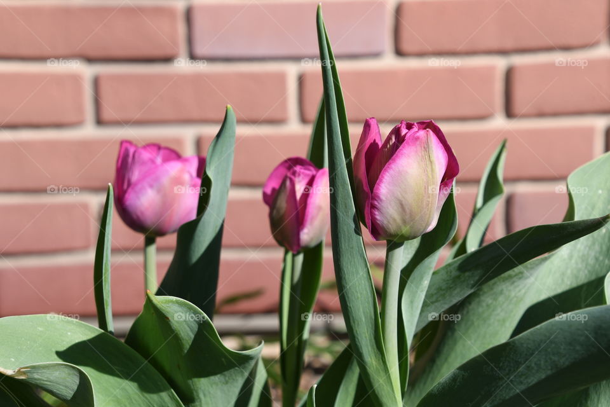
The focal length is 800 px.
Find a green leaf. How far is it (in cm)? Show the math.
Location: (204, 228)
Endpoints: (189, 301), (229, 106)
Size in pixels = √((229 - 189)² + (301 - 106)²) = 199 px
Physical size ≈ 12.1 cm
Distance from the camera = focal length × physical size / size in pixels = 800 × 12.1 / 199 = 48.6 cm
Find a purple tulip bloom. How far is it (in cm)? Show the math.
Location: (402, 179)
Endpoints: (389, 240), (413, 123)
Size in pixels = √((413 - 389)² + (240 - 123)²) = 119 px
Physical size ≈ 6.0 cm
Distance from the camera = focal length × physical size / size in pixels = 800 × 6.0 / 119 = 40.3 cm
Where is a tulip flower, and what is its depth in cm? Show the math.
Location: (156, 193)
Endpoints: (152, 290), (157, 145)
Size in pixels = √((157 - 152)² + (290 - 145)²) = 145 px
Physical size ≈ 9.3 cm
Distance from the camera = focal length × physical size / size in pixels = 800 × 9.3 / 145 = 51.3 cm
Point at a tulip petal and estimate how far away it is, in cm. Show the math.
Location: (364, 166)
Endpoints: (366, 227), (370, 117)
Size in pixels = √((370 - 366)² + (227 - 117)²) = 110 px
Physical size ≈ 5.7 cm
Distance from the camera = focal length × physical size / size in pixels = 800 × 5.7 / 110 = 41.5 cm
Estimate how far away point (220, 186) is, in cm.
49.1
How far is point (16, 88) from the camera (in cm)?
85.4
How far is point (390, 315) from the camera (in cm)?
43.1
